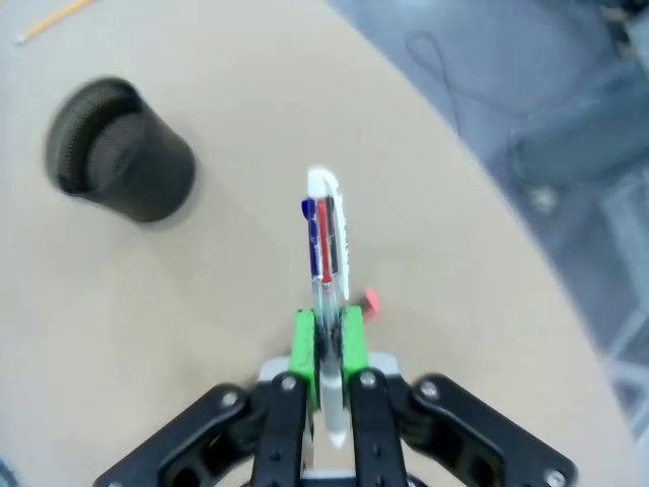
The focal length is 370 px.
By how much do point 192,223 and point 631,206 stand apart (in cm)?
154.9

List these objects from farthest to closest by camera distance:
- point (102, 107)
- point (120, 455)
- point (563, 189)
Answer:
1. point (563, 189)
2. point (120, 455)
3. point (102, 107)

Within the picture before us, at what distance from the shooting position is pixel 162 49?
295 millimetres

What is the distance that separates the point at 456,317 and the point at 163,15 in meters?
0.400

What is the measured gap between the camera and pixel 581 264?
1174mm

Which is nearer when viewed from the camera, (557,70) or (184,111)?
(184,111)

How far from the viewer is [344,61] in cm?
29.2

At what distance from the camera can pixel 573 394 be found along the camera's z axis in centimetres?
26.8

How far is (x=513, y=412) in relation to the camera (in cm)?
26.9

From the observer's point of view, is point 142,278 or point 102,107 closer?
point 102,107

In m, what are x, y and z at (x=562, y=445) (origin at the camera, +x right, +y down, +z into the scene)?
(0.226, 0.185, 0.263)

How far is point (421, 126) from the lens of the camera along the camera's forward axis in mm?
288

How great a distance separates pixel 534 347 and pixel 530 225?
1080 millimetres

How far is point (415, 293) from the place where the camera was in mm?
279

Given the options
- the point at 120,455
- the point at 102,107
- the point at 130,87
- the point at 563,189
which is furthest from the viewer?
the point at 563,189

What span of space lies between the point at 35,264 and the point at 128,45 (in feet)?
0.780

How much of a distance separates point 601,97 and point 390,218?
2.555 feet

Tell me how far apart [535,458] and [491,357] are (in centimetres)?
22.6

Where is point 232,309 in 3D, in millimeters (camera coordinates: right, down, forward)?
(-72, 46, 278)

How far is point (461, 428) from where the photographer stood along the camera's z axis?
0.083 m

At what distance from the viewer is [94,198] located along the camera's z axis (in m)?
0.193

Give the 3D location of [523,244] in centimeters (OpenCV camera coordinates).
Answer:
(16.8, -0.6, 28.1)
